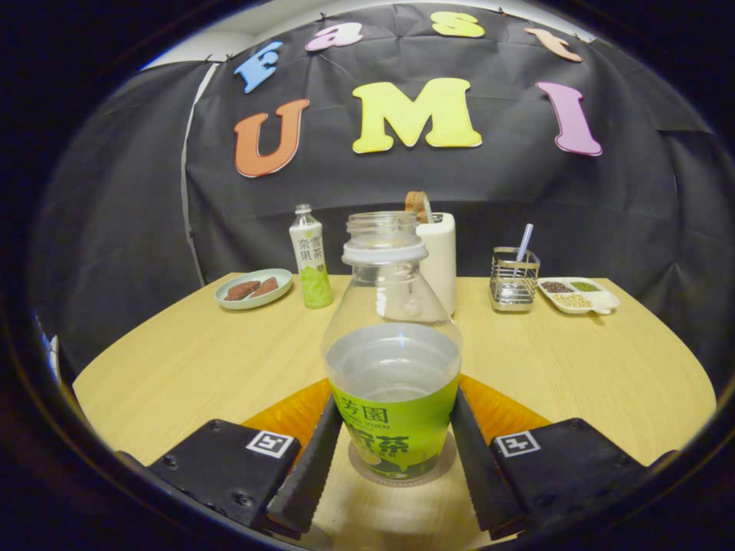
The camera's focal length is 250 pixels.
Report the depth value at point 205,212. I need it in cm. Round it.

80 cm

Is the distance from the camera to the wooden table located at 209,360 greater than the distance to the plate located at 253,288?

No

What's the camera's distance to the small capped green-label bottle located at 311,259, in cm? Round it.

44 cm

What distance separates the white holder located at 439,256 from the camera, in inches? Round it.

13 in

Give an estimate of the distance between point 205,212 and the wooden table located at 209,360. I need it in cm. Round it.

75 cm

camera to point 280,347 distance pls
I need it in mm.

362 mm

